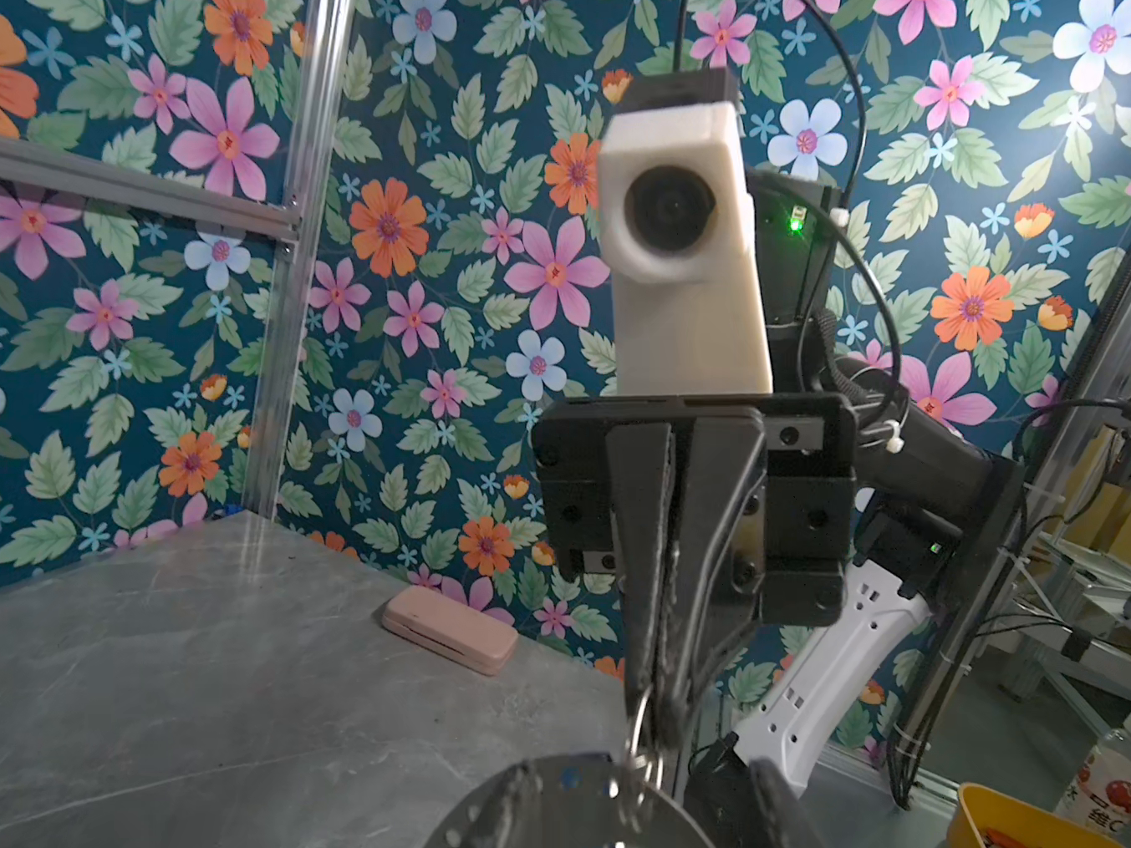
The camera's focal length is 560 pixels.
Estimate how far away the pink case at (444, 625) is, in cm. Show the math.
Actual size ≈ 16.9 cm
Opposite edges: (389, 600), (510, 655)
Size in the image = √((510 - 389)² + (655 - 600)²) = 133 px
Depth = focal length · actual size / size in the image = 560 · 16.9 / 133 = 71.2 cm
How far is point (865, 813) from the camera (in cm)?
69.2
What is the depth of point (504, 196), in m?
0.74
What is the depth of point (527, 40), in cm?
69.2
